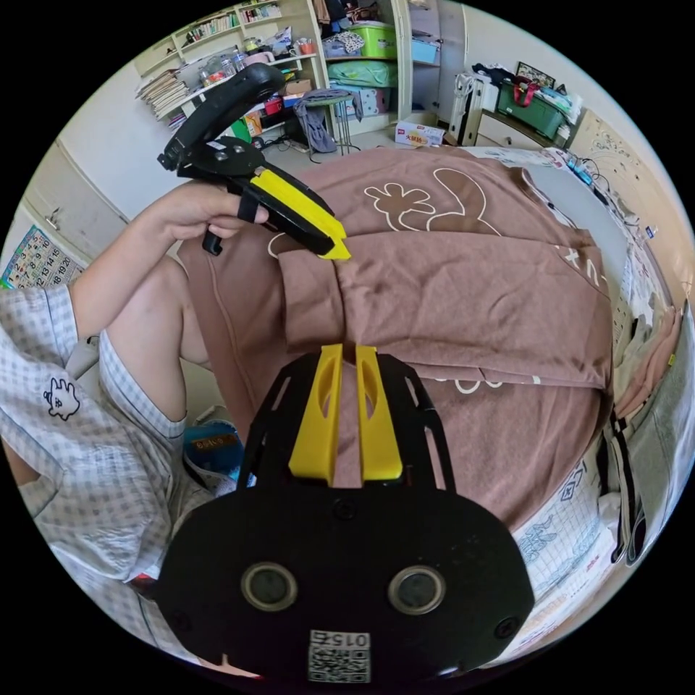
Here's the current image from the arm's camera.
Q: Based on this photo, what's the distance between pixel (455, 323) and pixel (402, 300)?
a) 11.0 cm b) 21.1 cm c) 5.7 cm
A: c)
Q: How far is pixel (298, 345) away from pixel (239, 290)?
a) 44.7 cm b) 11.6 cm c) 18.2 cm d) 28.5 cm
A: b)
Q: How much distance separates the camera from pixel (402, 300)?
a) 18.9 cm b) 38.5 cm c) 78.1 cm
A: a)
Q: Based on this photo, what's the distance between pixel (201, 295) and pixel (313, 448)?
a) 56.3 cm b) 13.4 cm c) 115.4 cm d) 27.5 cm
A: d)
